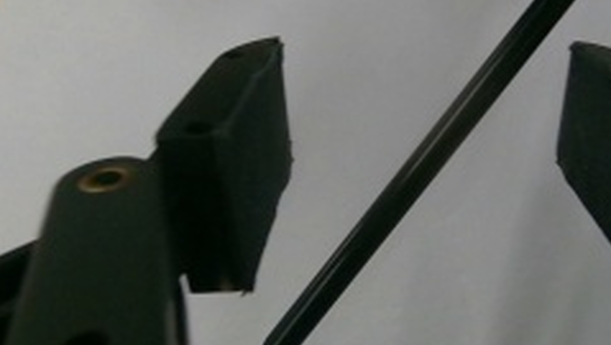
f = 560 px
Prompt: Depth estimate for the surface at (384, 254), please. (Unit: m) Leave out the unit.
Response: 0.191

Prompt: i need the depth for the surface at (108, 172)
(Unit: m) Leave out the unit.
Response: 0.084

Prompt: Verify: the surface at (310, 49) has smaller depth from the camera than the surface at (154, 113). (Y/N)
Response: Y

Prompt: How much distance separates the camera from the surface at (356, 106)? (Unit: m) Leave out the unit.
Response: 0.210

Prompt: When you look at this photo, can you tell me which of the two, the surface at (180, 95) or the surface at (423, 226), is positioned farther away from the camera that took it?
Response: surface at (180, 95)

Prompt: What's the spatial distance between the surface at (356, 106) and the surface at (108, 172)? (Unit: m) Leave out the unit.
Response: 0.137

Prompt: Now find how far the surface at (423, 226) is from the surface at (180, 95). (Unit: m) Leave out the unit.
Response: 0.133

